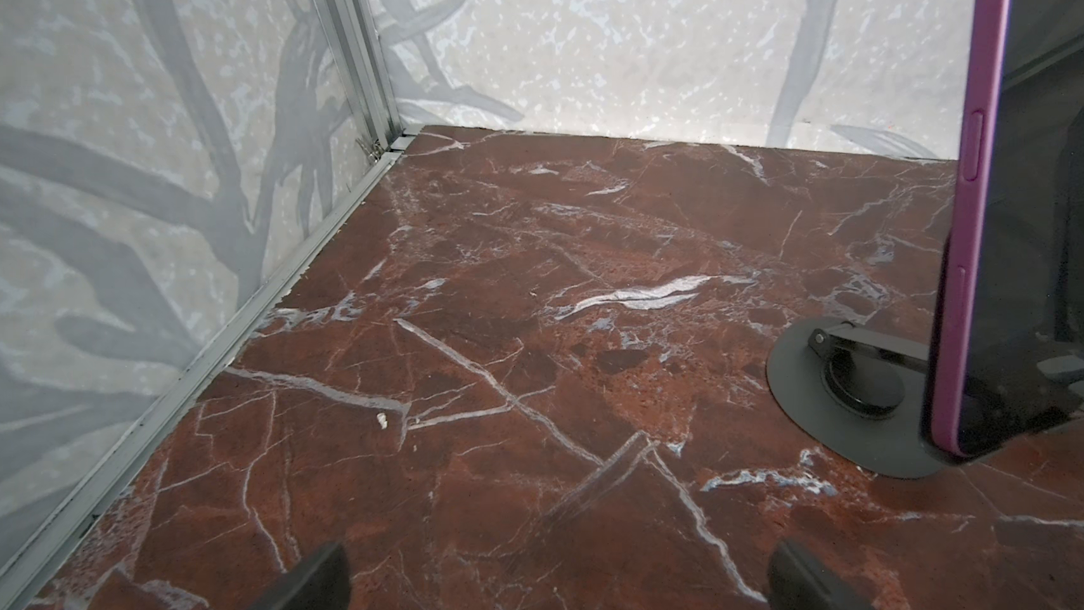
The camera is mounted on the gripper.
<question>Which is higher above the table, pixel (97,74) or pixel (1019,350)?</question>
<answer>pixel (97,74)</answer>
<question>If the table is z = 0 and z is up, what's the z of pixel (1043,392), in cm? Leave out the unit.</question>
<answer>5.0</answer>
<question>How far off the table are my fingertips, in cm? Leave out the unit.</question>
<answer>7.4</answer>
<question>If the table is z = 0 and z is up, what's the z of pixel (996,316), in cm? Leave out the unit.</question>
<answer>7.9</answer>
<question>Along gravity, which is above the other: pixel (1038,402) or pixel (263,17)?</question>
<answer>pixel (263,17)</answer>
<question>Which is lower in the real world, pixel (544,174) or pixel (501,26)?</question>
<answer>pixel (544,174)</answer>
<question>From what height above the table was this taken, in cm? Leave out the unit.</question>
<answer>17.8</answer>
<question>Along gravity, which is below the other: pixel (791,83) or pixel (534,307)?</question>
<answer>pixel (534,307)</answer>
